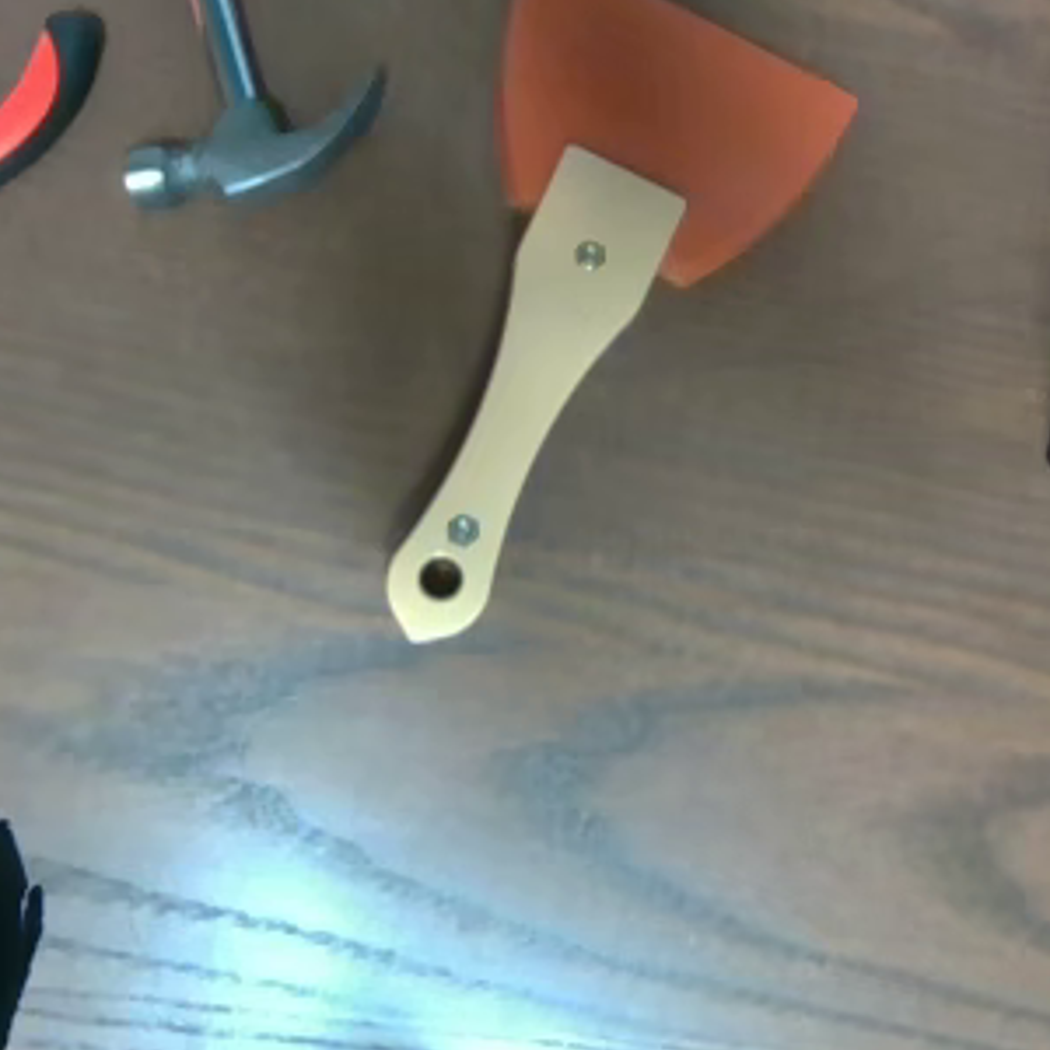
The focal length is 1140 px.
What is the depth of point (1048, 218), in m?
0.317
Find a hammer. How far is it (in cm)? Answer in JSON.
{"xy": [253, 159], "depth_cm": 27.8}
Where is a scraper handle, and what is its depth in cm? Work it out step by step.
Position in the image: (596, 243)
Endpoints: (410, 636), (629, 174)
Apparent size = sqrt((629 - 410)^2 + (636 - 174)^2) = 511 px
Real size ≈ 12.6 cm
Depth = focal length * real size / apparent size = 1140 * 12.6 / 511 = 28.1 cm
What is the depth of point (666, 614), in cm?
29.5
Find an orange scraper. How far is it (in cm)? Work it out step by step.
Position in the image: (666, 131)
Endpoints: (395, 610), (698, 19)
Apparent size = sqrt((698 - 395)^2 + (610 - 19)^2) = 664 px
Real size ≈ 17.4 cm
Depth = focal length * real size / apparent size = 1140 * 17.4 / 664 = 29.9 cm
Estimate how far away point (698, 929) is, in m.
0.290
